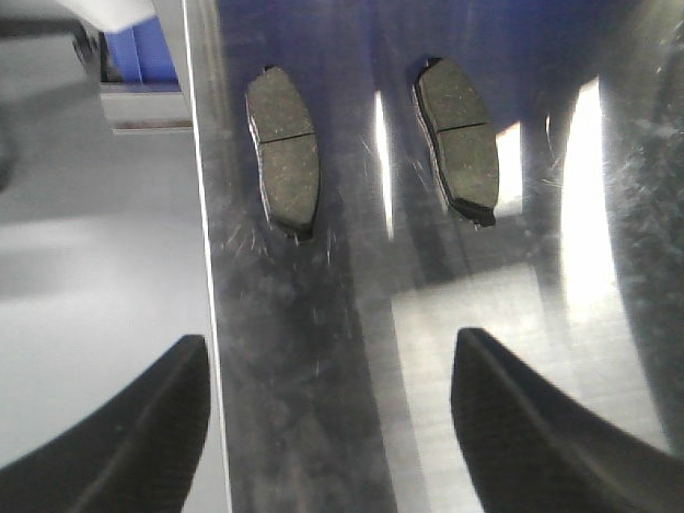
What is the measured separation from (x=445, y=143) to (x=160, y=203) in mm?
956

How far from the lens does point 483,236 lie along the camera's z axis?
1.029 ft

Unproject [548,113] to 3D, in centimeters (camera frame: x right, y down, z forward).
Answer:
(13.0, -9.0, 34.1)

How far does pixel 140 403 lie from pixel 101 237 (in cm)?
113.0

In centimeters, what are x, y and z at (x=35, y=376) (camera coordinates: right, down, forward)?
(-57.0, 22.3, 101.9)

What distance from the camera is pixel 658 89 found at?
0.353m

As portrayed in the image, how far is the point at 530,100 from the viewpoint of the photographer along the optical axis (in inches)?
13.50

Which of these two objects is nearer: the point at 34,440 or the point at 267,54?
the point at 267,54

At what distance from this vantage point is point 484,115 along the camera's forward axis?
324 mm

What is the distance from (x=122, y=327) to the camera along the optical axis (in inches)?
41.98

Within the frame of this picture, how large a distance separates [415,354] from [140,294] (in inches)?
36.06

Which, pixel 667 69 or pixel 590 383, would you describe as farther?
pixel 667 69

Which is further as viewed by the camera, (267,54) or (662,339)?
(267,54)

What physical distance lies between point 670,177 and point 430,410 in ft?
0.680

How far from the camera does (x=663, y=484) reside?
6.7 cm

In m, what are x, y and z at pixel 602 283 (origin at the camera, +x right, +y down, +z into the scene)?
(0.147, 0.015, 0.312)

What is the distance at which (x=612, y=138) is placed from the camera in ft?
1.116

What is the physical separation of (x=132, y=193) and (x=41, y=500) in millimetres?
1180

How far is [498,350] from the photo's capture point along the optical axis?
107mm

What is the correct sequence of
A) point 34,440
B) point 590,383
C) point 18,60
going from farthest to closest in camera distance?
1. point 18,60
2. point 34,440
3. point 590,383

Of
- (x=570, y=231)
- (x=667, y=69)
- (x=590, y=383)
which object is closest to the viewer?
(x=590, y=383)

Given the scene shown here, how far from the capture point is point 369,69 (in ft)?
1.115

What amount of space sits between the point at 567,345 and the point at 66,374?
984mm
